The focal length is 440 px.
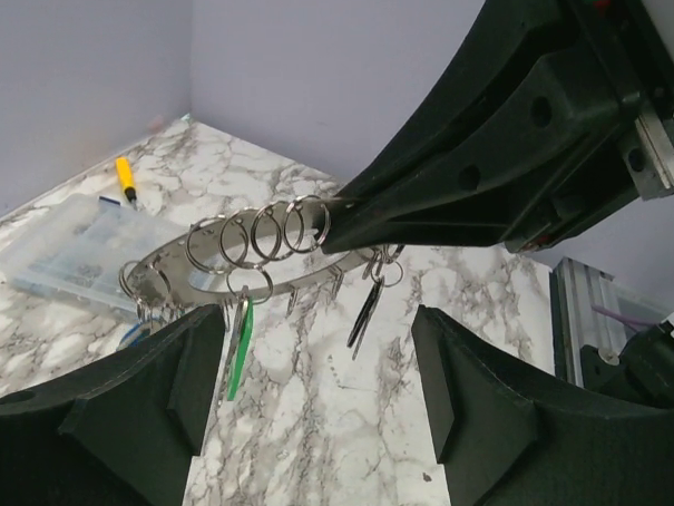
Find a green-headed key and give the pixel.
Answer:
[242, 347]

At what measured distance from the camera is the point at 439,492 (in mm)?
408

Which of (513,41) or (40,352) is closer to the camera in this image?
(513,41)

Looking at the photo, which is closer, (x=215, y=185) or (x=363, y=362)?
(x=363, y=362)

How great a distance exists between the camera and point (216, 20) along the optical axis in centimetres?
73.7

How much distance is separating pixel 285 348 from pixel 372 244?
1.063 feet

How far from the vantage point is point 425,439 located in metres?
0.45

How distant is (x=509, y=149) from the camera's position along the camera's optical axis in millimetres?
123

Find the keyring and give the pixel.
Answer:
[189, 273]

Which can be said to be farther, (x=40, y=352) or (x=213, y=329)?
(x=40, y=352)

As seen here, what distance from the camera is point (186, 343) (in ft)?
0.37

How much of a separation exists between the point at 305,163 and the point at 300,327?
408mm

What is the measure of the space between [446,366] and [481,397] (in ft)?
0.09

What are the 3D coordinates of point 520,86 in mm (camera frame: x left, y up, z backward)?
(-49, 44, -116)

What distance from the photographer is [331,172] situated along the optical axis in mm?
824

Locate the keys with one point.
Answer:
[364, 311]

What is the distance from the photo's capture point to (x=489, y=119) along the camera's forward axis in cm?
12.8

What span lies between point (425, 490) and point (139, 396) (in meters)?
0.39

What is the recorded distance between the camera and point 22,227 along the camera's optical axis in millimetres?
526

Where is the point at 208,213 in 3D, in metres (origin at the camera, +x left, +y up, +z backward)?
(0.185, 0.057, -0.631)
